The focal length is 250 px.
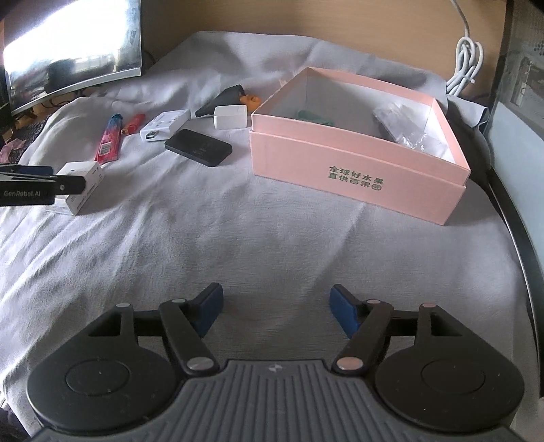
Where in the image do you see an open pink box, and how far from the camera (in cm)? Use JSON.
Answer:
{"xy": [360, 143], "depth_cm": 18.7}

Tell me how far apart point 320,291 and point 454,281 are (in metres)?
0.116

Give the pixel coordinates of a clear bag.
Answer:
(404, 129)

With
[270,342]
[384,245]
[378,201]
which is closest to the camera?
[270,342]

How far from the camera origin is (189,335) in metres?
0.069

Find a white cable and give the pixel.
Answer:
[466, 64]

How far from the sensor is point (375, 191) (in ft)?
0.702

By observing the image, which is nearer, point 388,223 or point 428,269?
point 428,269

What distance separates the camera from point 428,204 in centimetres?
19.9

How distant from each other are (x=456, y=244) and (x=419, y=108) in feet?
0.724

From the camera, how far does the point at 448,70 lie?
0.922 ft

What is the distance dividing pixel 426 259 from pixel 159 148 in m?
0.320

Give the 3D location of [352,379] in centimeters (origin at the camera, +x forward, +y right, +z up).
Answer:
(5.0, 1.8, -3.5)

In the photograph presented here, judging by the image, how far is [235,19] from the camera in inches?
13.06

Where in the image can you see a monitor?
(71, 51)

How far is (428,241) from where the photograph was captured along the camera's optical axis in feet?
0.643

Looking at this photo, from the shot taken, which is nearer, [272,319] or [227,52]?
[272,319]

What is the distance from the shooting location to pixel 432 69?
294mm

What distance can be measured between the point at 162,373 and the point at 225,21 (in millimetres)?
507

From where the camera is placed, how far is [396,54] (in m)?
0.303

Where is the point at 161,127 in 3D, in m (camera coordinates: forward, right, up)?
(0.283, -0.147, 0.132)
